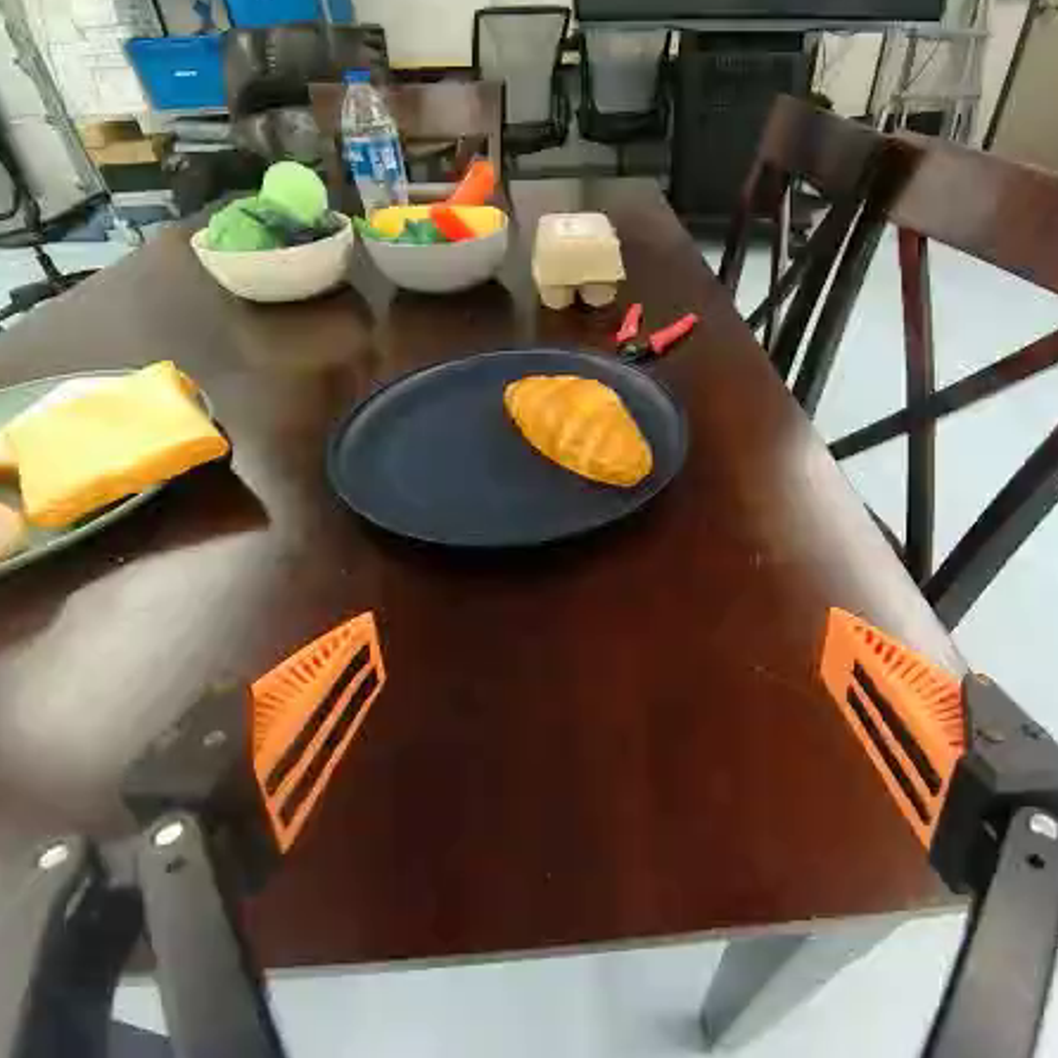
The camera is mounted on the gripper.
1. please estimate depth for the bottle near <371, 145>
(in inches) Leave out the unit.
23.4
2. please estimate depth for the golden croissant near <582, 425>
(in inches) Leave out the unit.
15.0
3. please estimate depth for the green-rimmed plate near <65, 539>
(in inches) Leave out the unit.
12.2
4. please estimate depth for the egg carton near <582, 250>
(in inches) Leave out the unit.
23.3
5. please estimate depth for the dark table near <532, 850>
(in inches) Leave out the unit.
8.7
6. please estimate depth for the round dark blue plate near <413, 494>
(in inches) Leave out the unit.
15.1
